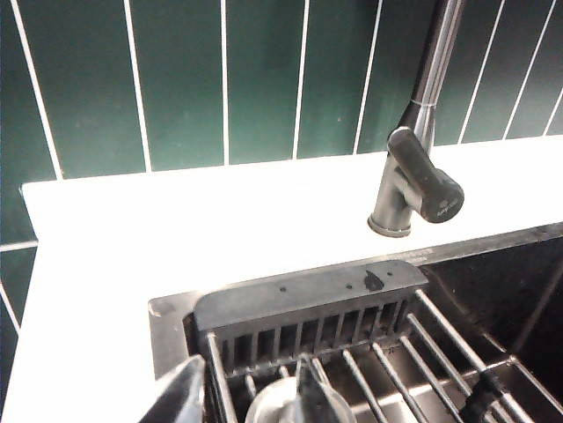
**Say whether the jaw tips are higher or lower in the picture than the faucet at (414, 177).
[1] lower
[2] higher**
1

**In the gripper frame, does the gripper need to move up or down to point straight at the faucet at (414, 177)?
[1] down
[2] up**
1

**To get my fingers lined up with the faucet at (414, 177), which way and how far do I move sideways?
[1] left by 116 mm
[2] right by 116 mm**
2

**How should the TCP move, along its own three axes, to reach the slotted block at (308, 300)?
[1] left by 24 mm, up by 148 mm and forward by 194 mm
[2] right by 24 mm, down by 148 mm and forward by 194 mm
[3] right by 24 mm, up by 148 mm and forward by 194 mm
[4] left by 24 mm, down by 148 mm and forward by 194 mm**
2

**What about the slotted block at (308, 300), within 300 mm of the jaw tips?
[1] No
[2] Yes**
2

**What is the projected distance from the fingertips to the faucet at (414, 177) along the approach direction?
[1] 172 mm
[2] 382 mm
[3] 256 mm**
3

